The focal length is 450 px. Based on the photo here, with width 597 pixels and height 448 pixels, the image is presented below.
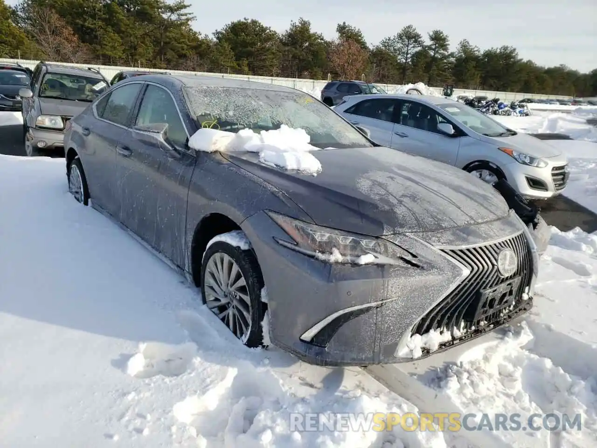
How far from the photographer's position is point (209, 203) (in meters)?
2.76

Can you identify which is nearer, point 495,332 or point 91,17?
point 495,332

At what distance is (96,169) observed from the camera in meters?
4.32

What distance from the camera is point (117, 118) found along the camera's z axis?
13.6 ft

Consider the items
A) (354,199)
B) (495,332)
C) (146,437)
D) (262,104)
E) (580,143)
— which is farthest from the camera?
(580,143)

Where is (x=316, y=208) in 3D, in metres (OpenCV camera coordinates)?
(0.09, -0.08, 2.37)

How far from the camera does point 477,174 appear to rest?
22.5 ft

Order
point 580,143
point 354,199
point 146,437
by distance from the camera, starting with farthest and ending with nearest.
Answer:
point 580,143, point 354,199, point 146,437

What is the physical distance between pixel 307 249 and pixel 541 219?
7.34 feet

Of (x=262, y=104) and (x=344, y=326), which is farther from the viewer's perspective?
(x=262, y=104)

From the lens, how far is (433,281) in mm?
2201

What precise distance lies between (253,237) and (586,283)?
303 centimetres

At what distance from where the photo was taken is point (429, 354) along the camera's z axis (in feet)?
7.43

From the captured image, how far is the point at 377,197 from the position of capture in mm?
2484

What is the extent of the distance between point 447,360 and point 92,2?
154 ft

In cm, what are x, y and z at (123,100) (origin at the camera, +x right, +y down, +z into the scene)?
(-162, -114, 419)

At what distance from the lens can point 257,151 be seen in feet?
9.80

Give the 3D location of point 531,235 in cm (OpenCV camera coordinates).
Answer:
(160, 8, 310)

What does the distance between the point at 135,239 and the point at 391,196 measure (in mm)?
2247

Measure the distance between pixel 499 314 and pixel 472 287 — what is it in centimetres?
40

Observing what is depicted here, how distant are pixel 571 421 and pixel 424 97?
6.50m

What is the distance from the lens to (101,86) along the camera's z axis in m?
9.30
